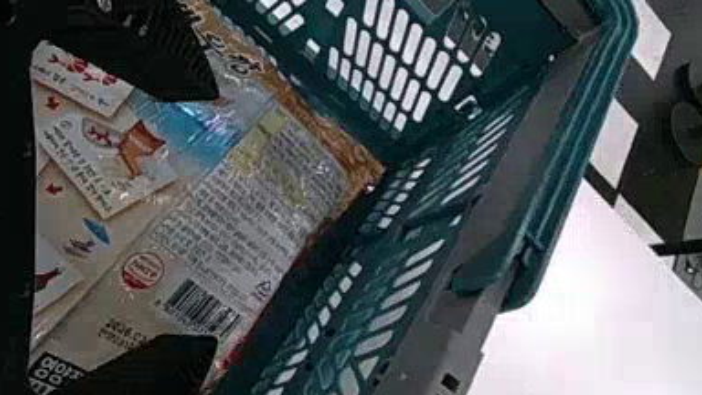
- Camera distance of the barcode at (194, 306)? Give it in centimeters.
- Approximately 16.5 cm
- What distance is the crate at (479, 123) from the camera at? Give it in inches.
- Approximately 7.6 in
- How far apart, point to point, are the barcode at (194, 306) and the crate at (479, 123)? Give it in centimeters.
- Approximately 15.4 cm
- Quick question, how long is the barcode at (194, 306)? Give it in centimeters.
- Approximately 2.8 cm
